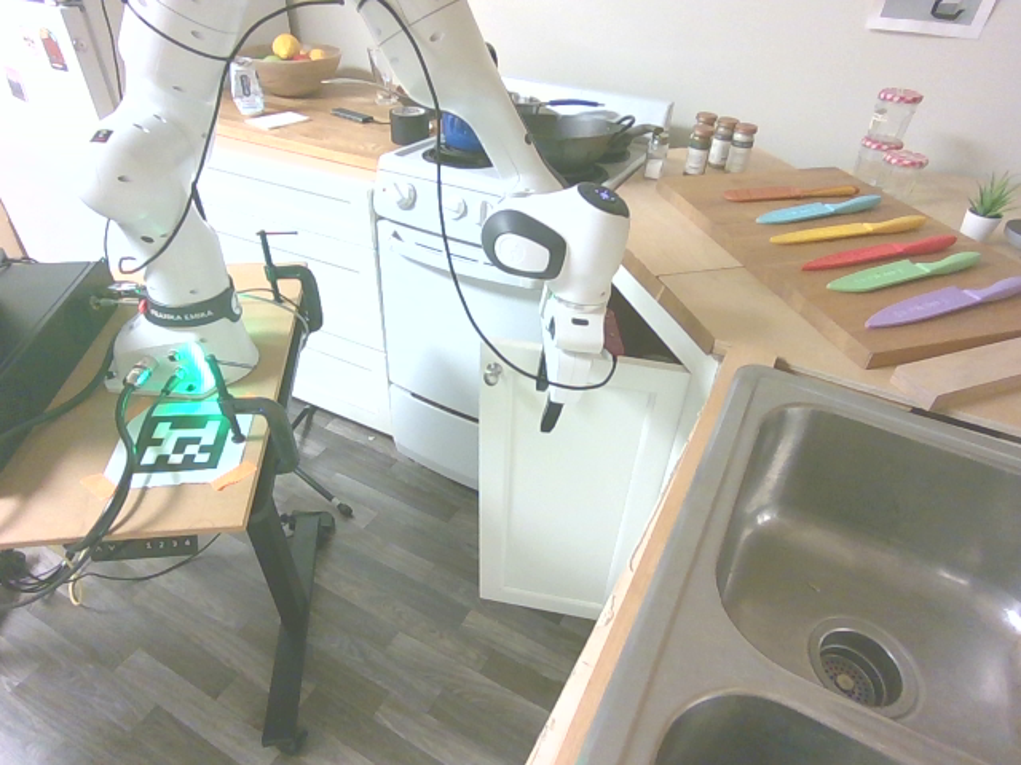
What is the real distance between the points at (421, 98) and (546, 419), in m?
0.45
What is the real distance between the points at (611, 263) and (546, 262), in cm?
8.1
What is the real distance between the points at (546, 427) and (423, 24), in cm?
53.5
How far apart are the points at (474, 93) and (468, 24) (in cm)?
7.1
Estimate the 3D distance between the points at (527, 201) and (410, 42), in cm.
21.1
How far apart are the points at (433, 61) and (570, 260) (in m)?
0.27
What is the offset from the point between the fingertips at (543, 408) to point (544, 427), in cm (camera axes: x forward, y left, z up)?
-4.0, 0.0, -2.6
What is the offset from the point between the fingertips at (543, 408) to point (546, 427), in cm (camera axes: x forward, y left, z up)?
-4.0, -0.3, -2.6
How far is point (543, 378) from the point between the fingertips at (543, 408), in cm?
4.9
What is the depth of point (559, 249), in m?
0.74
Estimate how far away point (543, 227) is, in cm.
73.9
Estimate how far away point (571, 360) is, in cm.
78.8
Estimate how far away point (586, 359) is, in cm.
79.0
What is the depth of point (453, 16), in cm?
64.0
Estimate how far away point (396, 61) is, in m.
0.66
